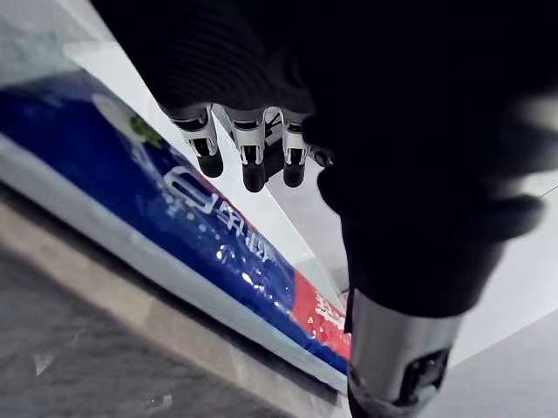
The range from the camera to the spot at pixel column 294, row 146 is 6.7 inches.
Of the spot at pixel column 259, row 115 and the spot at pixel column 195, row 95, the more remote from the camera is the spot at pixel column 259, row 115.
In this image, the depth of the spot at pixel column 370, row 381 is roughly 2.8 inches.
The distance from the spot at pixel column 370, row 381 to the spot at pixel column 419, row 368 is 0.5 inches.
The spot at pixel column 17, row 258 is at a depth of 1.4 inches.
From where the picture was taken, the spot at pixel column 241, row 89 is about 2.7 inches away.
